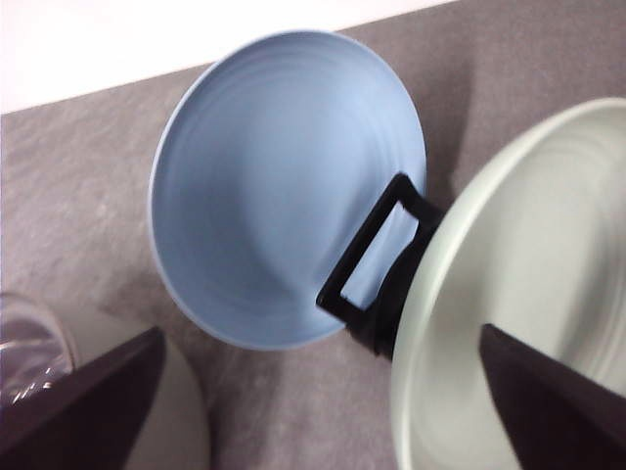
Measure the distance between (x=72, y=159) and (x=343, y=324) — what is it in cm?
50.1

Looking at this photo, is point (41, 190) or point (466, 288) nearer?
point (466, 288)

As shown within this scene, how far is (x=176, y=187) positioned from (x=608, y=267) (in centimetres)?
23.1

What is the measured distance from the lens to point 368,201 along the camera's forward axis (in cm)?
31.7

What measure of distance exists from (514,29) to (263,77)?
256 millimetres

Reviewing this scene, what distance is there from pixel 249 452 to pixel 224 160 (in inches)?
8.90

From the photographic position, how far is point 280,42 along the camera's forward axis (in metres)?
0.252

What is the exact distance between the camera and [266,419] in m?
0.347

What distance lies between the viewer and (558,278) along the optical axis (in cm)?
21.5

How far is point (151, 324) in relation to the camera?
435 millimetres

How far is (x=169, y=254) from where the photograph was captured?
0.248 metres

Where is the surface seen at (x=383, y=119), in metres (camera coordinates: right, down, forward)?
(0.043, -0.078, 0.303)

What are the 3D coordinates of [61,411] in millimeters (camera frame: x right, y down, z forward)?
(-47, 32, 80)

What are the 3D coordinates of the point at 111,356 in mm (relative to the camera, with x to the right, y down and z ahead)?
(-48, 28, 101)

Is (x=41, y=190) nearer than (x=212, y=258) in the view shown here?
No

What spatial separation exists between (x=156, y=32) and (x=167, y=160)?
1.287ft

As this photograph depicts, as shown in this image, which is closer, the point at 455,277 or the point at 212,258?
the point at 455,277

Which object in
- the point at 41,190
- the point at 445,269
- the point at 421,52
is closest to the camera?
the point at 445,269

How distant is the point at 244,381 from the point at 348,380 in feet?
0.306

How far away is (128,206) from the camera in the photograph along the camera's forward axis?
1.727ft

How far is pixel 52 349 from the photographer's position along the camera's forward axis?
34.1cm

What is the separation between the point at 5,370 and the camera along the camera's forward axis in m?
0.356

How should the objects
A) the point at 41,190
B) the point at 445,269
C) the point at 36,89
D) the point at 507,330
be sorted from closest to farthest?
the point at 445,269
the point at 507,330
the point at 41,190
the point at 36,89
